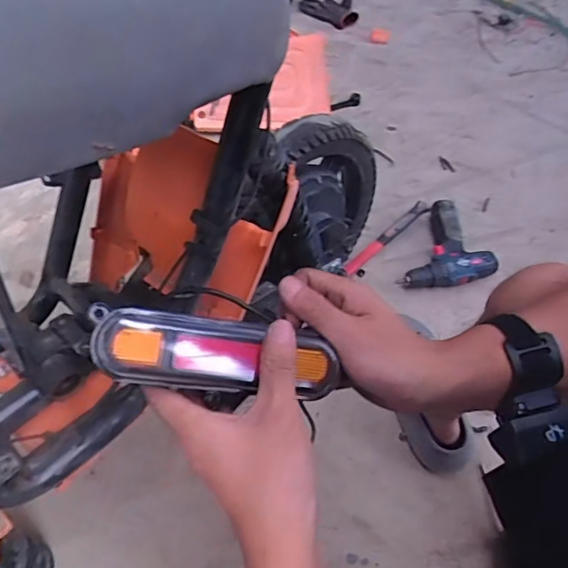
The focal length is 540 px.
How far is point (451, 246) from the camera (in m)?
1.075
